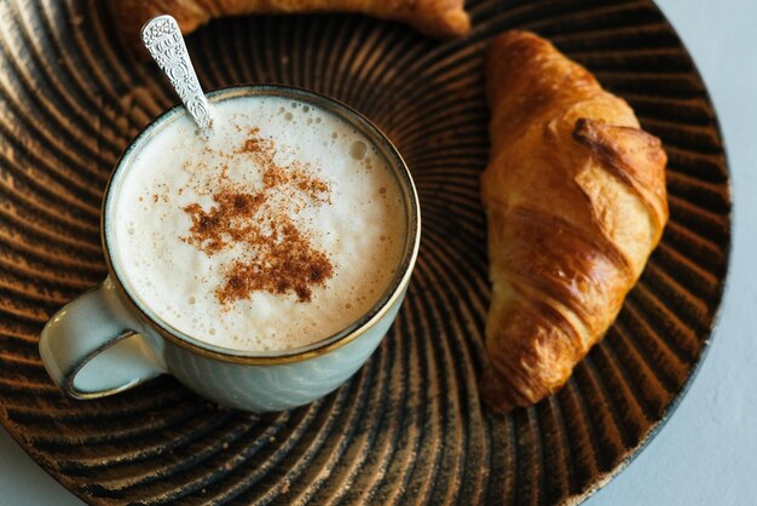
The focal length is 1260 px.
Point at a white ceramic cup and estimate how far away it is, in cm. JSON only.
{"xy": [218, 375], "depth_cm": 36.8}
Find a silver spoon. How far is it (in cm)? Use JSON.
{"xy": [177, 65], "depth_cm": 38.5}
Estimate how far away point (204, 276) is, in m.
0.37
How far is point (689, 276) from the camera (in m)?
0.43
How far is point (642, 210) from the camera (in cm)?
42.7
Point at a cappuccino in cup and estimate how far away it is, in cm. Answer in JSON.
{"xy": [259, 224], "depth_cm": 38.0}
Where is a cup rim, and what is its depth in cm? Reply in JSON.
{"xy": [328, 340], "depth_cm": 35.6}
